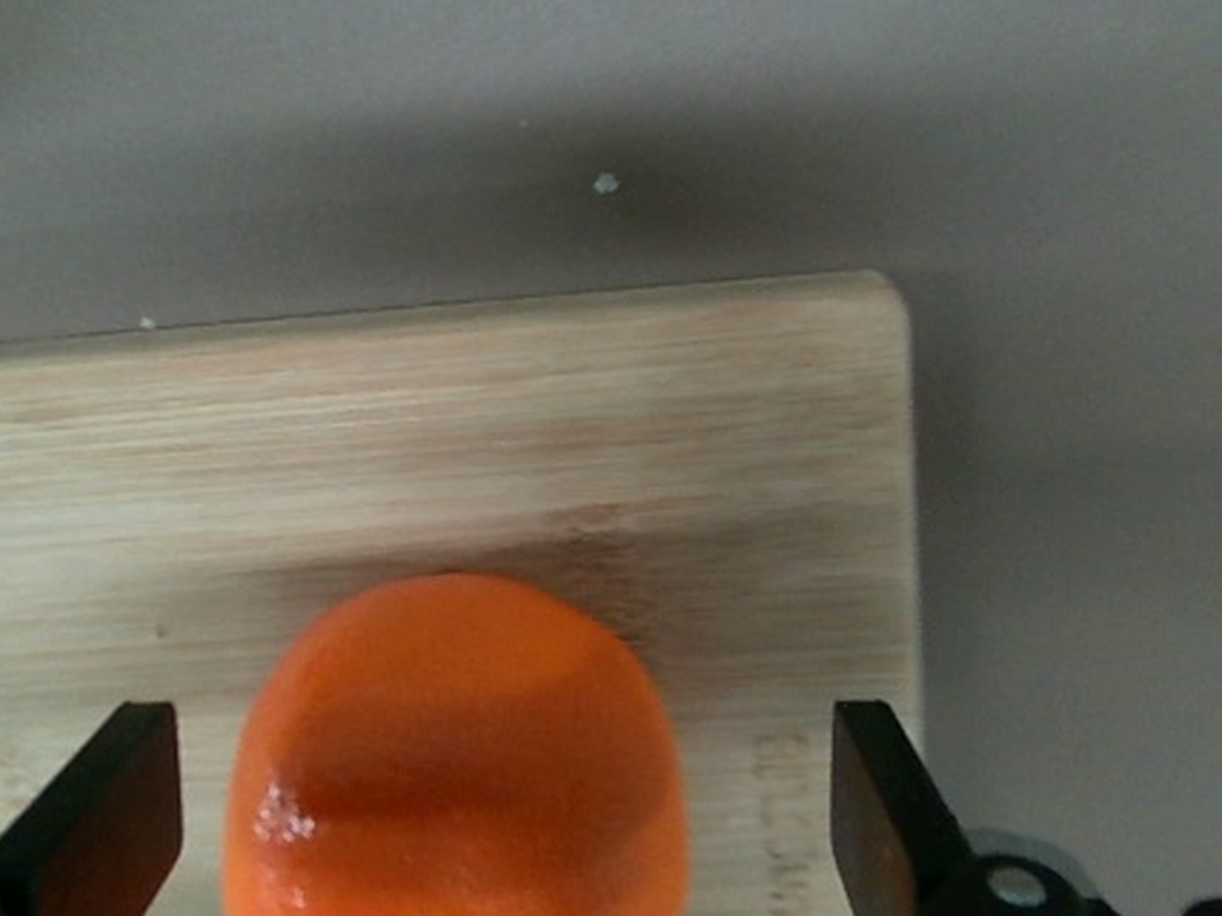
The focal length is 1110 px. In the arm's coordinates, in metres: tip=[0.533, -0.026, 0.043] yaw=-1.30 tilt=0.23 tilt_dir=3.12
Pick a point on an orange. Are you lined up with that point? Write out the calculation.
Orange: pixel (459, 802)
Spot straight below the gripper: (508, 726)
Error right in the image ≈ -0.005 m
Error up in the image ≈ -0.001 m
Image right, in the arm's axes = (cos(yaw), sin(yaw)) = (cos(-1.30), sin(-1.30)) = (0.267, -0.964)
Image up, in the arm's axes = (-sin(yaw), cos(yaw)) = (0.964, 0.267)
Move = error right · image right + error up · image up = -0.005 · (0.267, -0.964) + (-0.001) · (0.964, 0.267) = (-0.002, 0.005) m
New position = tip + move = (0.533, -0.026) + (-0.002, 0.005) = (0.531, -0.021) m
Distance to move = √((-0.002)² + 0.005²) = 0.005 m
Lined up (within 0.02 m)? 0.005 < 0.02, so yes
